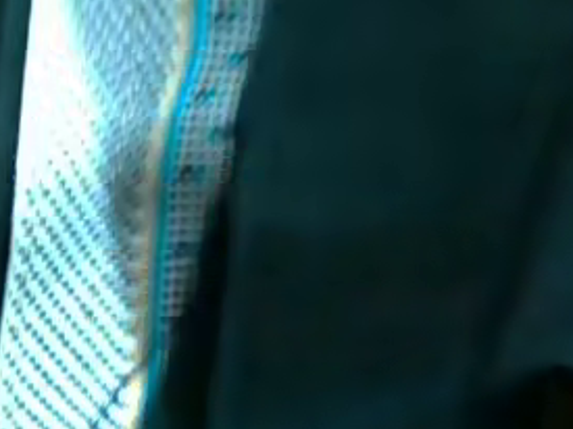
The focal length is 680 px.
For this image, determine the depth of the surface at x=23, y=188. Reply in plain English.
About 83 millimeters.
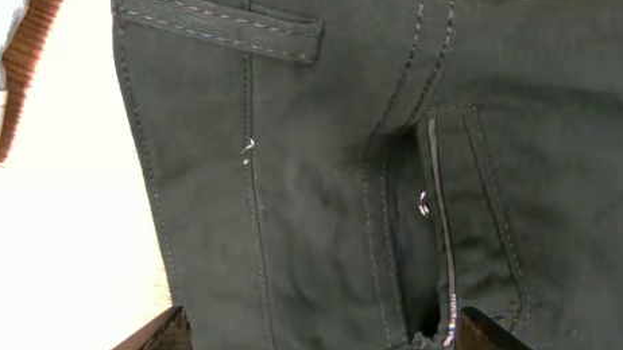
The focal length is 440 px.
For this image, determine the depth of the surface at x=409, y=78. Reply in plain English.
About 115 millimeters.
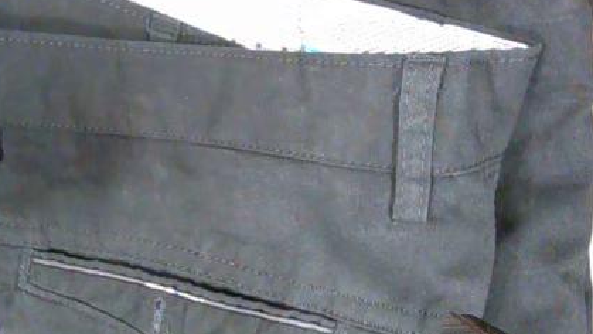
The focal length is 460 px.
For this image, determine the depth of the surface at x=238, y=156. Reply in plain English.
About 173 millimeters.
